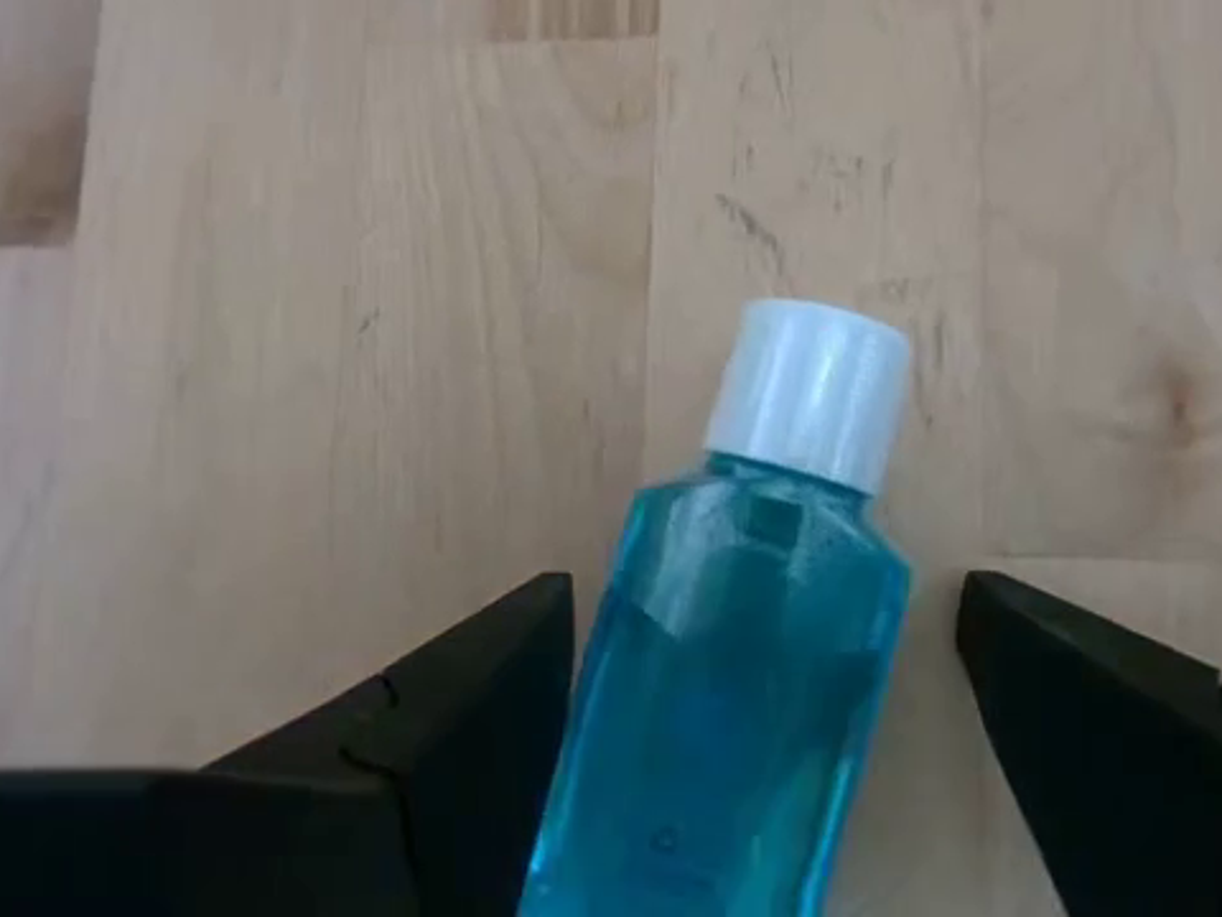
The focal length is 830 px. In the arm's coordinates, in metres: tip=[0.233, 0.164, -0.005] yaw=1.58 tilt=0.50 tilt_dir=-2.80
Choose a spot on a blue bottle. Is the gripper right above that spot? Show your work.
Blue bottle: pixel (724, 689)
Where the gripper would land: (767, 601)
Error right in the picture: about -0.003 m
Error up in the picture: about -0.009 m
Picture right, in the arm's axes = (cos(yaw), sin(yaw)) = (cos(1.58), sin(1.58)) = (-0.009, 1.000)
Picture up, in the arm's axes = (-sin(yaw), cos(yaw)) = (-1.000, -0.009)
Move = error right * picture right + error up * picture up = -0.003 * (-0.009, 1.000) + (-0.009) * (-1.000, -0.009) = (0.009, -0.003) m
New position = tip + move = (0.233, 0.164) + (0.009, -0.003) = (0.242, 0.161) m
Distance to move = sqrt(0.009^2 + (-0.003)^2) = 0.009 m
Lined up (within 0.02 m)? 0.009 < 0.02, so yes
